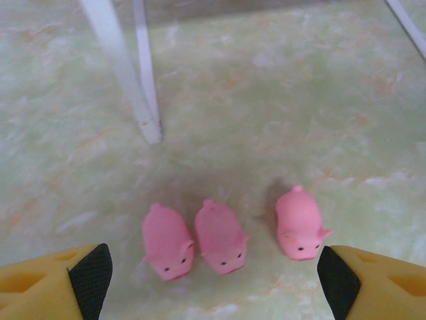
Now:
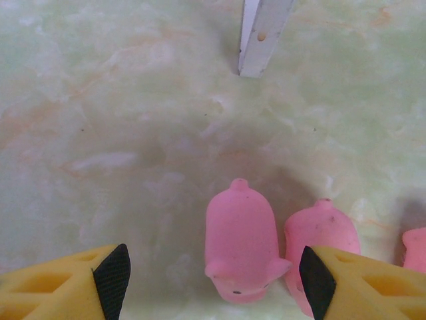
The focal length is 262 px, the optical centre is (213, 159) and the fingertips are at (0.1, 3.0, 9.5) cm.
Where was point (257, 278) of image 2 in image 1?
[175, 256]
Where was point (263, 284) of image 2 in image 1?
[181, 258]
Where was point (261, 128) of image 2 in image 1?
[171, 171]
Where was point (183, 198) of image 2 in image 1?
[131, 229]
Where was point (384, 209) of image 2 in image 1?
[261, 196]
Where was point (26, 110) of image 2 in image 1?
[21, 206]
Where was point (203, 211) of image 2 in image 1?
[141, 229]
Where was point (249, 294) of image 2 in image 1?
[175, 268]
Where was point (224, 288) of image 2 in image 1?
[158, 268]
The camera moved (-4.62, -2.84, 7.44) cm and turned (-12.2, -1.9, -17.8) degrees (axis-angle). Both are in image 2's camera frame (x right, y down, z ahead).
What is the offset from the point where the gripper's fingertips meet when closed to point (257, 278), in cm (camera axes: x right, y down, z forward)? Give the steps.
Match in image 1: (175, 256)
Lens distortion: small
With the camera's turn undone = (175, 256) rotated by (12.2, 1.9, 17.8) degrees = (167, 183)
Shift in y = 183 - 278 = -95 px
Pixels from centre = 183 - 159 = 24 px
Depth = (focal length · move down - pixels from centre · move ahead) / shift = (262 · (-2.84) - 24 · 7.44) / (-95) = (-744.08 - 178.56) / (-95) = -922.64 / (-95) = 9.7 cm
Right of the camera = (x - centre x) · depth / focal length = (257 - 213) · 9.7 / 262 = 1.6 cm
Down from the camera = (y - centre y) · depth / focal length = (278 - 159) · 9.7 / 262 = 4.4 cm
Offset = (right, down, depth) - fingertips = (1.6, 4.4, 9.7) - (0.1, 3.0, 9.5) = (1.5, 1.4, 0.2) cm
Between the fingers? maybe
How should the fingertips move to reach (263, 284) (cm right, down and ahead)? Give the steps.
Match in image 1: (181, 258)
Lens distortion: small
With the camera's turn undone = (181, 258) rotated by (12.2, 1.9, 17.8) degrees = (172, 187)
Shift in y = 187 - 284 = -97 px
Pixels from centre = 187 - 159 = 28 px
Depth = (focal length · move down - pixels from centre · move ahead) / shift = (262 · (-2.84) - 28 · 7.44) / (-97) = (-744.08 - 208.32) / (-97) = -952.4 / (-97) = 9.8 cm
Right of the camera = (x - centre x) · depth / focal length = (263 - 213) · 9.8 / 262 = 1.9 cm
Down from the camera = (y - centre y) · depth / focal length = (284 - 159) · 9.8 / 262 = 4.7 cm
Offset = (right, down, depth) - fingertips = (1.9, 4.7, 9.8) - (0.1, 3.0, 9.5) = (1.8, 1.7, 0.3) cm
Between the fingers? maybe
